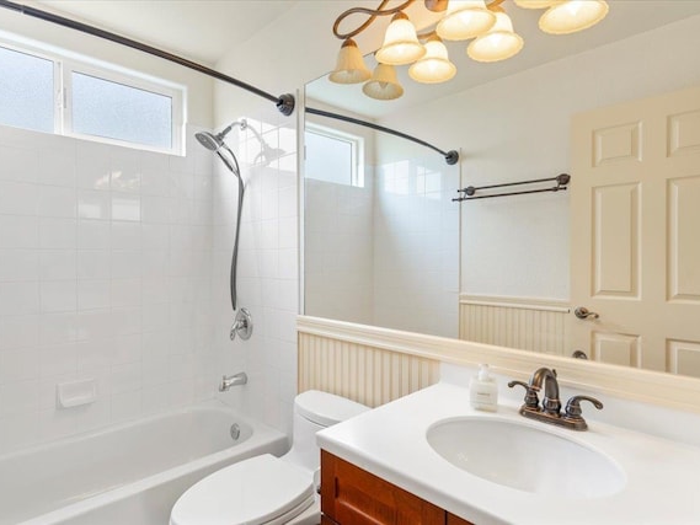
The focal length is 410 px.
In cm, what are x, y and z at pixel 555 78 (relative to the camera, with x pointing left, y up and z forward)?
(-58, 52, 116)

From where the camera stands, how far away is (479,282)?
4.44 feet

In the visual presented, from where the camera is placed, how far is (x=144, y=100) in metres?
2.38

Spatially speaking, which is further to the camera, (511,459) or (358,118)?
(358,118)

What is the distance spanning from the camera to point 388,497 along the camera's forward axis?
2.76 feet

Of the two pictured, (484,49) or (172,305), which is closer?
(484,49)

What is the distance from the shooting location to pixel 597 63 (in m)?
1.08

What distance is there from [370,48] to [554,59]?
2.39 feet

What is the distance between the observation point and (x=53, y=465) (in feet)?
6.24

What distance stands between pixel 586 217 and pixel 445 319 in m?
0.53

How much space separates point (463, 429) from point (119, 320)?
1.93m

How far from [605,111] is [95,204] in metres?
2.24

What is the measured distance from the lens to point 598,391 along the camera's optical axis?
103 cm

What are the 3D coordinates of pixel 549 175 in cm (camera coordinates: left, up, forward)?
(-57, 25, 119)

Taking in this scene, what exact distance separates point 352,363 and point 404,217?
0.63 meters

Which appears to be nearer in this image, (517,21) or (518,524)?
(518,524)

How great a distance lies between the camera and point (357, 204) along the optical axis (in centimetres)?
181

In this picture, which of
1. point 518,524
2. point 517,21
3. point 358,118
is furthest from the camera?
point 358,118

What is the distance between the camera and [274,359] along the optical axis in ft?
6.82

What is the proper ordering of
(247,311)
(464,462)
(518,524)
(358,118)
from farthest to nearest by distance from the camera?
(247,311), (358,118), (464,462), (518,524)

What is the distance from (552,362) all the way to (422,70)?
1.01m

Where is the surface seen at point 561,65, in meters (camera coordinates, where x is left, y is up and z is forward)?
(-0.59, 0.55, 1.14)

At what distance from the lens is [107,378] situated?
2.16 meters
